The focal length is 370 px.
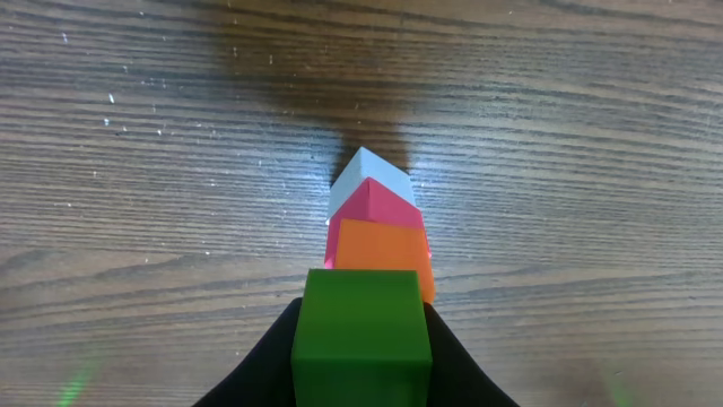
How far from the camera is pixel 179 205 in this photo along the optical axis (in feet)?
0.563

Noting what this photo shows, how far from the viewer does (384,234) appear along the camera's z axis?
0.107 m

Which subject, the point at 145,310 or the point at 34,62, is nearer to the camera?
the point at 34,62

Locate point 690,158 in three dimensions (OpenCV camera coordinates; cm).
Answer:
(14.5, -2.1, 16.1)

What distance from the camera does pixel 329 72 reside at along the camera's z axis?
5.49 inches

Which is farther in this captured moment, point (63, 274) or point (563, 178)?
point (63, 274)

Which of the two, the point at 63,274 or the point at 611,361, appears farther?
the point at 611,361

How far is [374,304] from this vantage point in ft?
0.264

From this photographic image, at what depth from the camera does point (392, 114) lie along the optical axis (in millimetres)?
149

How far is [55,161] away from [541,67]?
20.4 centimetres

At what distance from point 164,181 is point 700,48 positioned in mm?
221

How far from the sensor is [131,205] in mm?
171

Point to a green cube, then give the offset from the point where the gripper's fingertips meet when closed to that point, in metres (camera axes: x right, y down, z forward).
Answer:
(362, 322), offset (0.000, -0.005, -0.021)

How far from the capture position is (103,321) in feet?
0.709

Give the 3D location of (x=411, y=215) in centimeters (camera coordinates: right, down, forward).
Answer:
(1.8, 0.3, 13.1)

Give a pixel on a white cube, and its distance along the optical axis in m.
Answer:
(373,170), 0.145 m

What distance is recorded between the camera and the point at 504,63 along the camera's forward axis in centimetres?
13.8

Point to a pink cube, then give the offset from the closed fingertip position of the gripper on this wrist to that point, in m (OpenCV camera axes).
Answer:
[379,204], offset (0.005, -0.030, 0.025)

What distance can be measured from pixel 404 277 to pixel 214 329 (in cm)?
17.6

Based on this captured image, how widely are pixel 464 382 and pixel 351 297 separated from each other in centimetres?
2.9

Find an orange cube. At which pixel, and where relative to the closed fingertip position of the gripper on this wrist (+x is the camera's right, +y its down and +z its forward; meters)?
(382, 254), offset (0.005, -0.016, 0.004)
